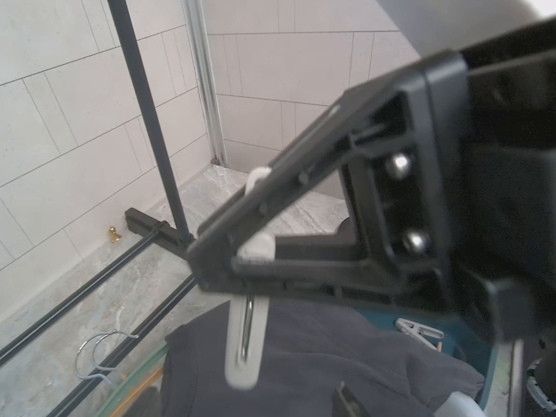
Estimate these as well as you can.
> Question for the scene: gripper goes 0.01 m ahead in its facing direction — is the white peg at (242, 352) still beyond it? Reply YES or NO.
YES
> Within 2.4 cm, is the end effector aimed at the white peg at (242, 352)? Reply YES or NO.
YES
